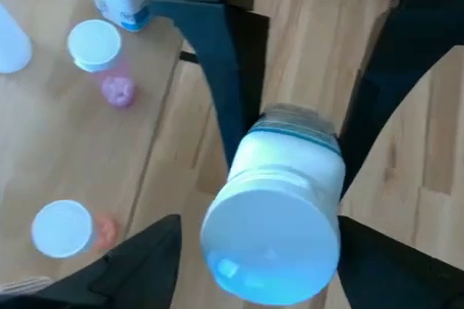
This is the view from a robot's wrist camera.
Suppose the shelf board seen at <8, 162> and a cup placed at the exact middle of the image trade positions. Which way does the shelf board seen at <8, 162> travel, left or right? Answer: right
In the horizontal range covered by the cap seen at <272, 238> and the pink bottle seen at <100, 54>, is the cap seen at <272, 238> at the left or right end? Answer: right
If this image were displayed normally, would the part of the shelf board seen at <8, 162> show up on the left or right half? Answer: left
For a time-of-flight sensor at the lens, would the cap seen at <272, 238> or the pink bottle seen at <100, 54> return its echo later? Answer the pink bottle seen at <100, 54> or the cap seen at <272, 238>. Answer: the pink bottle
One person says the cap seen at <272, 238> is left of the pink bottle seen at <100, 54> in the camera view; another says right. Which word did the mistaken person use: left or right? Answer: left
